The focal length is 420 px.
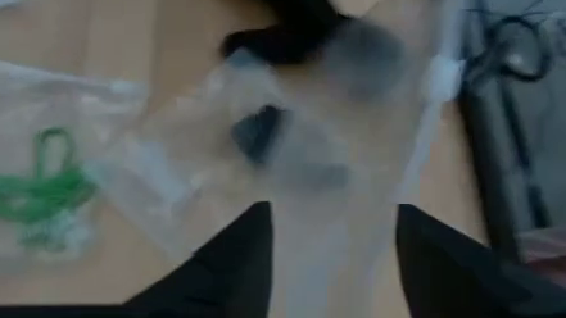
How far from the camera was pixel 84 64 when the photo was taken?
0.305 m

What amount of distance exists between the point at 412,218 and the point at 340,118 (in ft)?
0.898

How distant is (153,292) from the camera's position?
64 millimetres

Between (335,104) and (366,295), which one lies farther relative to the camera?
(335,104)

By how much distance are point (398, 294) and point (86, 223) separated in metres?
0.234

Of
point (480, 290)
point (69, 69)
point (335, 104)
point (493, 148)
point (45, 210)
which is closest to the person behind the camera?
point (480, 290)

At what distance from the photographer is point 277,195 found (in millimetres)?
320

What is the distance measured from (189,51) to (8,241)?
184 mm

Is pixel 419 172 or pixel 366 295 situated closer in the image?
pixel 366 295

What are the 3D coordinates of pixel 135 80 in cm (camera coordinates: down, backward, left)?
(-5.9, -31.4, 11.1)

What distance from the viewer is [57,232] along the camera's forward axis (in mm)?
259

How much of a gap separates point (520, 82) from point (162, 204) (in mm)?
1663

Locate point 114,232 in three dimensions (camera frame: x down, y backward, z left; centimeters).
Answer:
(4.8, -27.4, 10.9)

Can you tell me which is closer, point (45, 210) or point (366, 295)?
point (45, 210)

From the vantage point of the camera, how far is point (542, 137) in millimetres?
1521

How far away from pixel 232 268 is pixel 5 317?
3.7 centimetres

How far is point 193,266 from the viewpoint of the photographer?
7.1cm

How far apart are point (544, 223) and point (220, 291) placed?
1.608m

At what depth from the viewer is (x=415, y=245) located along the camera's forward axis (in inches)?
3.45

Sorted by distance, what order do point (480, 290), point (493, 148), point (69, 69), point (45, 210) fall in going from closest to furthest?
point (480, 290)
point (45, 210)
point (69, 69)
point (493, 148)

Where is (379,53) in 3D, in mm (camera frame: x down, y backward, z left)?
(-91, -356, -83)

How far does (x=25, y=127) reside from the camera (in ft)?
0.905

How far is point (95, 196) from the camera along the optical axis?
0.274m
